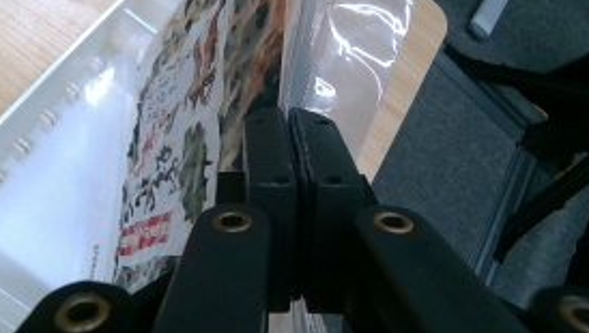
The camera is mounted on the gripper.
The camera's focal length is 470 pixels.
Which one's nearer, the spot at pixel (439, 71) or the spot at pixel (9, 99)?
the spot at pixel (9, 99)
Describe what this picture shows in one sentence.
A black gripper is closed around or against a printed plastic food package, beside a white plastic tray on a light wooden table above a dark grey floor.
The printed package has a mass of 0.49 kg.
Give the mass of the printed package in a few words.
0.49 kg
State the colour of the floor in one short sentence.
The floor is dark grey.
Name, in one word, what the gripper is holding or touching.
Package
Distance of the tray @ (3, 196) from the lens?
about 11.0 in
